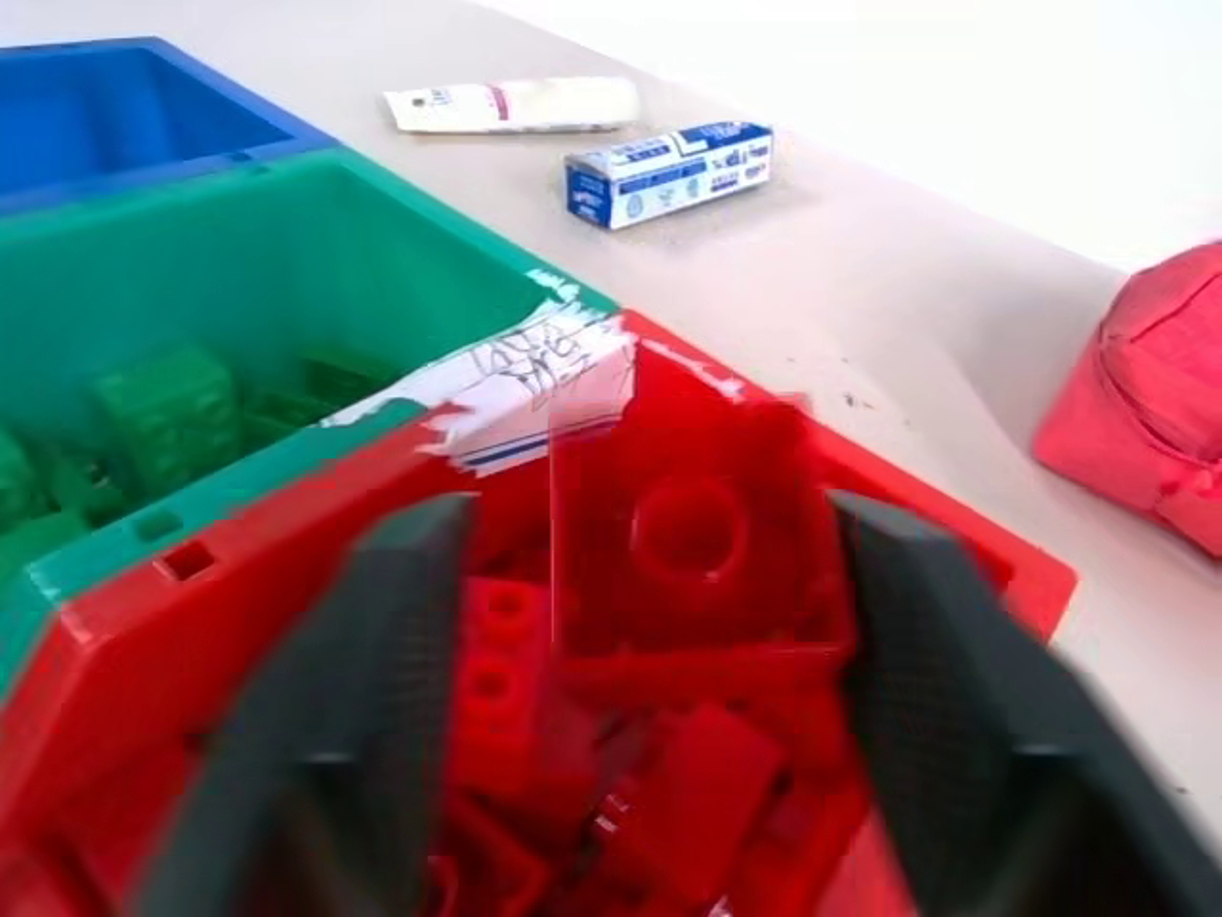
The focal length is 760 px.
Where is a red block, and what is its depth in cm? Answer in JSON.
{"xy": [673, 830], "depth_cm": 13.7}
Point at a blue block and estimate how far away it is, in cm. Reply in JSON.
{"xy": [100, 115], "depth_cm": 28.9}
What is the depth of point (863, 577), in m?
0.081
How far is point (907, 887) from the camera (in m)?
0.071
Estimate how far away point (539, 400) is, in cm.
17.4
